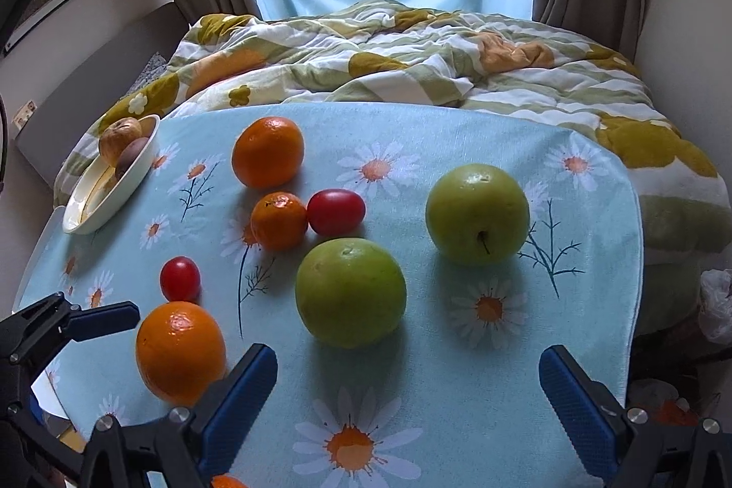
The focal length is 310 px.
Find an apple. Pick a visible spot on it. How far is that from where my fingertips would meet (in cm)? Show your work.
Where the fingertips would meet: at (408, 346), depth ~ 12.9 cm
Apple: at (476, 210), depth ~ 13.8 cm
Ahead = object depth - fingertip depth = 13.8 - 12.9 = 0.9 cm
Right of the fingertips ~ 3.1 cm
Down from the fingertips ~ -5.9 cm
Straight-line distance = sqrt(ahead**2 + right**2 + down**2) = sqrt(0.9**2 + 3.1**2 + (-5.9)**2) = 6.7 cm
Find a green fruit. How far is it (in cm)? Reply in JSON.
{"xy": [349, 283], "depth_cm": 12.4}
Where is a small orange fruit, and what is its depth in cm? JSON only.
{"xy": [267, 153], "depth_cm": 19.0}
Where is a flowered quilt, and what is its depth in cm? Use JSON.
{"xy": [612, 109], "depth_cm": 48.4}
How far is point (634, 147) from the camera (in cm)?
35.3
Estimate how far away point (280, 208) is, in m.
0.17
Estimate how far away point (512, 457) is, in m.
0.12
